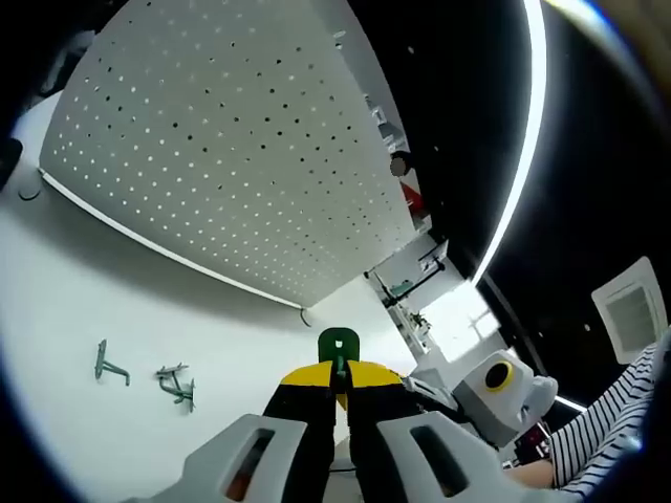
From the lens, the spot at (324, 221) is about 39 centimeters away.
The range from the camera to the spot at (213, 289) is 35 centimeters.
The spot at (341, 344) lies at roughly 12 centimeters from the camera.
